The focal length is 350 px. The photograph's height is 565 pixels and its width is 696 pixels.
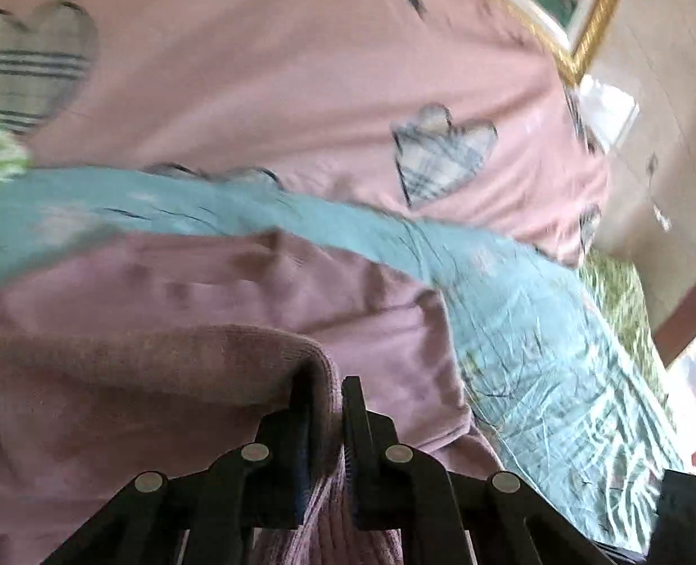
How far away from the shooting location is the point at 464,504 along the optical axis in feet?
0.208

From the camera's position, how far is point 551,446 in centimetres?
37.9

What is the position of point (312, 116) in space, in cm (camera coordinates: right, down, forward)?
(-4.1, -20.5, 39.6)

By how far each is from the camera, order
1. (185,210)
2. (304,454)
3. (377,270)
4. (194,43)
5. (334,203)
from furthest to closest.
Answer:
(334,203)
(377,270)
(185,210)
(194,43)
(304,454)

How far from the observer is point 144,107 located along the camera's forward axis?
1.024 ft

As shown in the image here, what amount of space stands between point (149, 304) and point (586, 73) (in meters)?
1.102

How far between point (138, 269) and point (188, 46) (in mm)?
242

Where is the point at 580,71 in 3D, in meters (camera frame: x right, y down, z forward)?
(0.635, -0.572, 0.655)

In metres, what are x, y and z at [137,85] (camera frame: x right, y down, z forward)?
(-0.228, -0.222, 0.289)

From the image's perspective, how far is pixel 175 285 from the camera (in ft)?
0.969

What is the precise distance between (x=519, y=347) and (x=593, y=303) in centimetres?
42.7

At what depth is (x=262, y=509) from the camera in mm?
63

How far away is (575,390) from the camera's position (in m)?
0.471

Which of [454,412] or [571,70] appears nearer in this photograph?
[454,412]

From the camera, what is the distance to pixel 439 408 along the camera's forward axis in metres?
0.345

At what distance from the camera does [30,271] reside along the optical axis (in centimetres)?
23.2

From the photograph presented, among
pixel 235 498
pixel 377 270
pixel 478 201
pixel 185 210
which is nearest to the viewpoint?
pixel 235 498

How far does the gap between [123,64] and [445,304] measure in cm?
51.0

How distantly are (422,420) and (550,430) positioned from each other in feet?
0.773

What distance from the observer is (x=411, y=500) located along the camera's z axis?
0.062 meters

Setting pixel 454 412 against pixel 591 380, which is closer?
pixel 454 412

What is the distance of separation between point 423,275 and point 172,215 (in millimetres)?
343

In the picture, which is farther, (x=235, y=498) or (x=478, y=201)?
(x=478, y=201)
